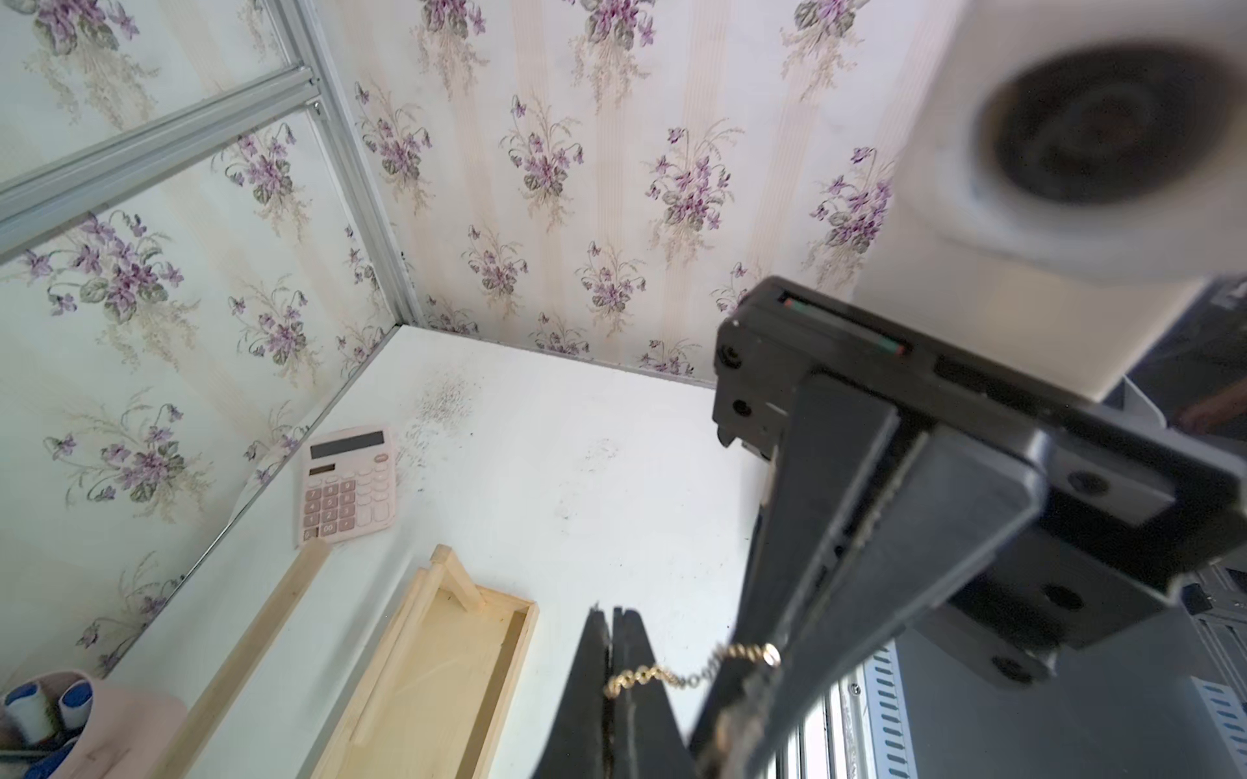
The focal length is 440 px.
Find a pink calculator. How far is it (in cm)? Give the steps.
Pixel: (348, 458)
Opposite edges: (343, 429), (346, 539)
Size in pixels = sqrt((346 - 343)**2 + (539 - 429)**2) = 110 px
True size ~ 14.9 cm
Distance from the camera = focal length * true size / size in pixels = 440 * 14.9 / 110 = 59.6 cm
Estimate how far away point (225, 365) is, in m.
0.576
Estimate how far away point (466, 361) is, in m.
0.791
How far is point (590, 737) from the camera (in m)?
0.062
